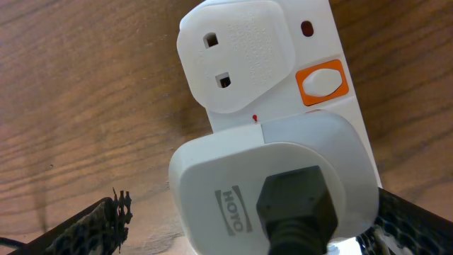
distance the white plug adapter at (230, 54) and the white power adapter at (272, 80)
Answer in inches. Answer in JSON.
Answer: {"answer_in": 0.8}
